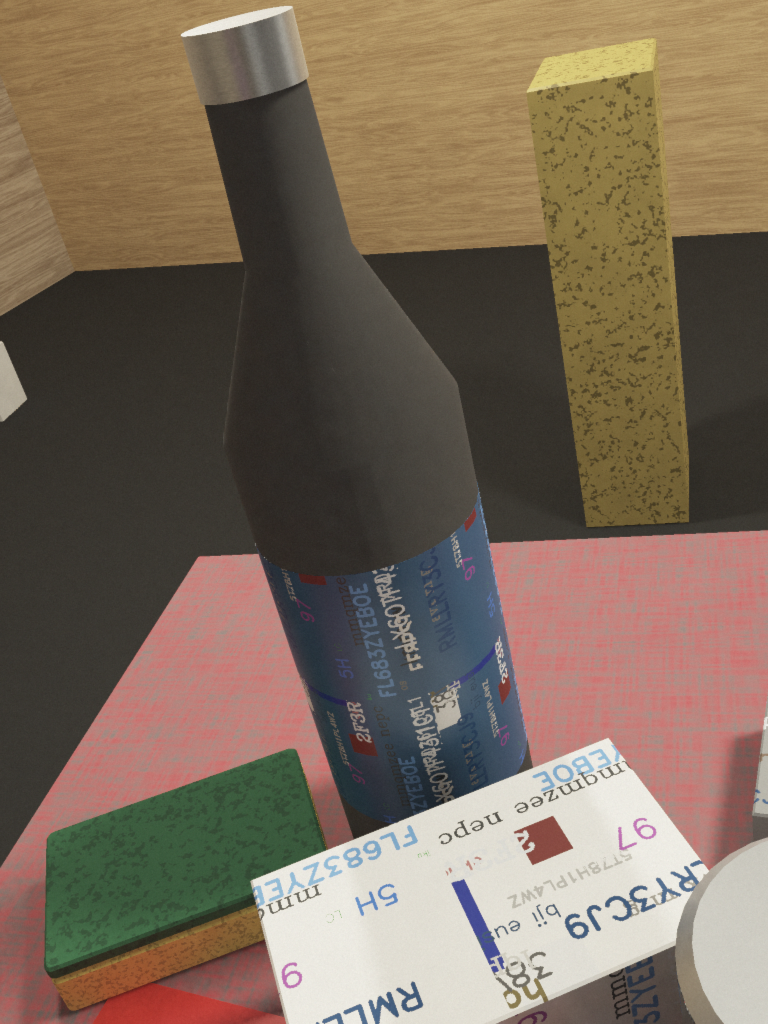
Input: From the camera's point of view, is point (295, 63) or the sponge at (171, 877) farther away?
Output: The sponge at (171, 877)
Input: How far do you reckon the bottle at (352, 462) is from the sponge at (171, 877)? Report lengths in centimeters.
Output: 19.4 centimeters
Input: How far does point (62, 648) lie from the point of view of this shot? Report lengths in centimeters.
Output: 210.4 centimeters
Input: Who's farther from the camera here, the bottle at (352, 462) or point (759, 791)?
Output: Point (759, 791)
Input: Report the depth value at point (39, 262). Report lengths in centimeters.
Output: 434.7 centimeters
